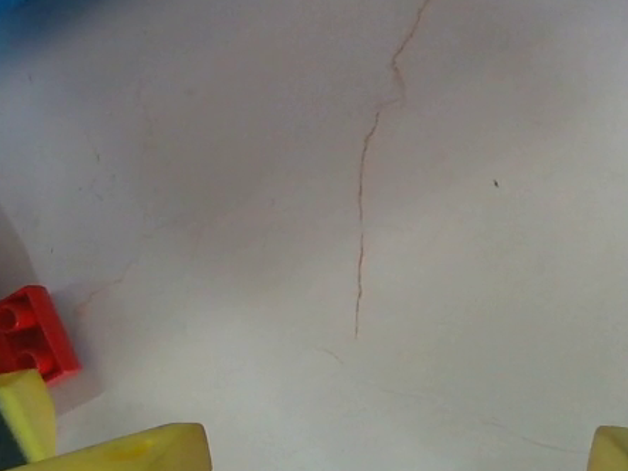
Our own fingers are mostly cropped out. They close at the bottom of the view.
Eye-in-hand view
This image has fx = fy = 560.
Should the TCP slide left or right to align with the red lego at (19, 332)?
left
Along the approach axis only, how far from the fingertips to the red lego at (19, 332)? Roughly is fine.
80 mm
